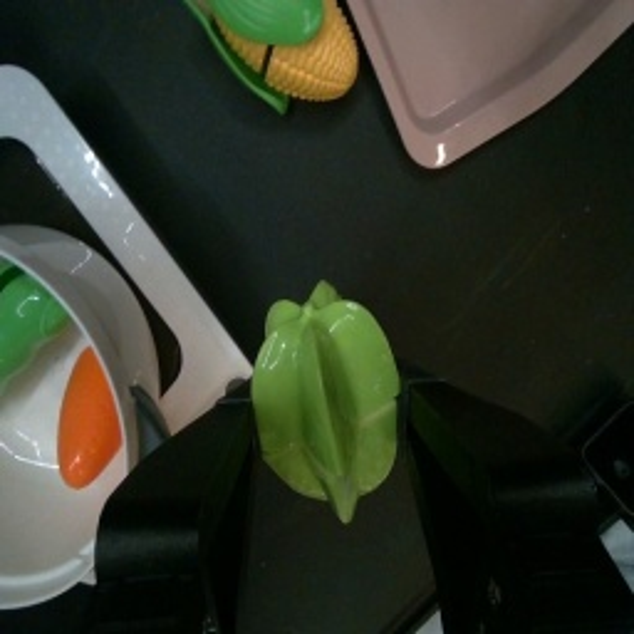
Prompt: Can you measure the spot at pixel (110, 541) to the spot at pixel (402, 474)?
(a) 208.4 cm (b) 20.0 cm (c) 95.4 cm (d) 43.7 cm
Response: b

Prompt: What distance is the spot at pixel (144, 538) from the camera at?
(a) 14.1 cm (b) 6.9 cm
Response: b

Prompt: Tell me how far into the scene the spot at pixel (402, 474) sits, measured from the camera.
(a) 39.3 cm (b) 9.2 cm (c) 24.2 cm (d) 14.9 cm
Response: c

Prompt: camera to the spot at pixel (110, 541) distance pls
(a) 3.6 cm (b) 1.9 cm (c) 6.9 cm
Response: c

